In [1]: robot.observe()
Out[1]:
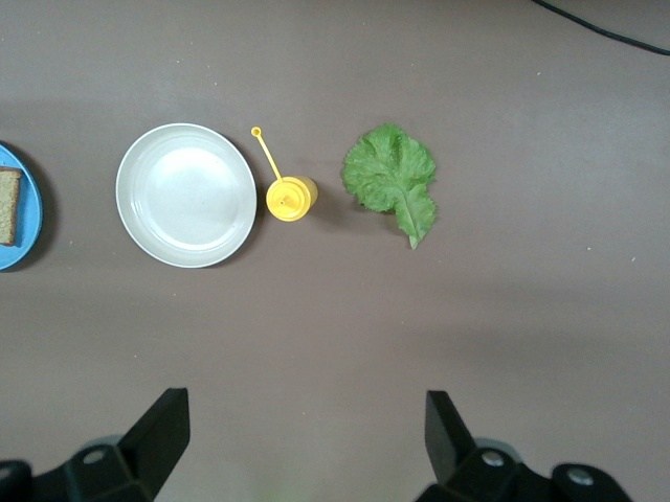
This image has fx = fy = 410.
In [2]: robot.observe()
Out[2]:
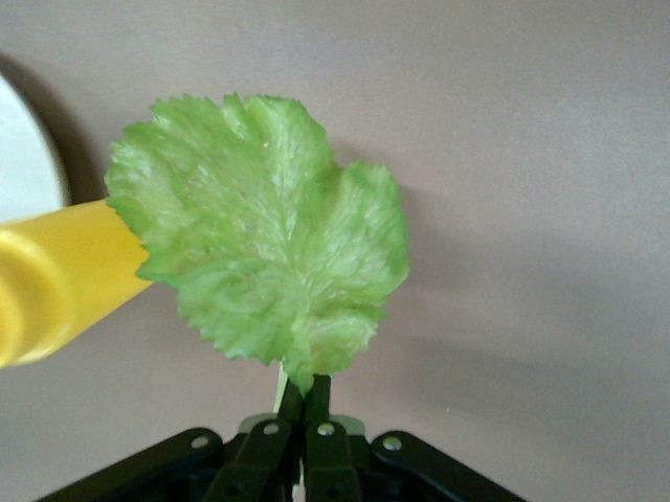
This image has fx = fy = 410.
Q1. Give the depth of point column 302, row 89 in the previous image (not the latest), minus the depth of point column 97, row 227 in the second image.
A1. 0.388 m.

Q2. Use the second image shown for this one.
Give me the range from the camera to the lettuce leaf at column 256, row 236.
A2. Approx. 0.131 m.

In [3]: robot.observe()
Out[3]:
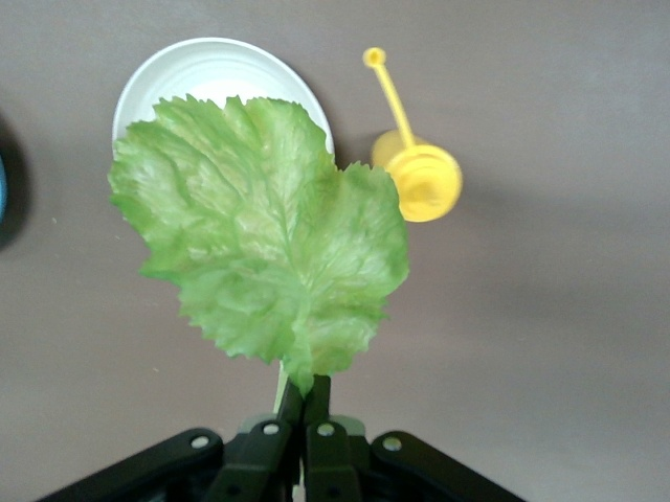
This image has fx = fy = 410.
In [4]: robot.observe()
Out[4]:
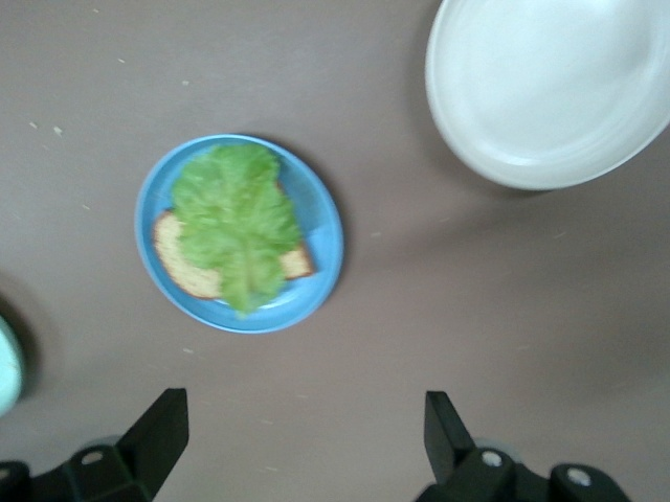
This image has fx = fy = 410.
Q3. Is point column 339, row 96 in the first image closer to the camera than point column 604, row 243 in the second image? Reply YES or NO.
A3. NO.

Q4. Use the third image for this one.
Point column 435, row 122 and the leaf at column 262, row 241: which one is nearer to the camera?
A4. The leaf at column 262, row 241.

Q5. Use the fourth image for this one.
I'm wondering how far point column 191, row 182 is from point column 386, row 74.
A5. Approx. 0.193 m.

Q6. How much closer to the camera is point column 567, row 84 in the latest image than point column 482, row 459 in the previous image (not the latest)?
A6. 0.169 m.

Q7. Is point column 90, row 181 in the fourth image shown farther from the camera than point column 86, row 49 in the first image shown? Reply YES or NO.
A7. NO.

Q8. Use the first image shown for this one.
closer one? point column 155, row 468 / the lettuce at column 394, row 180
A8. Point column 155, row 468.

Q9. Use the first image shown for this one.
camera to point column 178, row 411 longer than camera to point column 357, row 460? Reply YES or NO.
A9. NO.

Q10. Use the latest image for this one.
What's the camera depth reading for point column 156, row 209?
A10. Approx. 0.386 m.

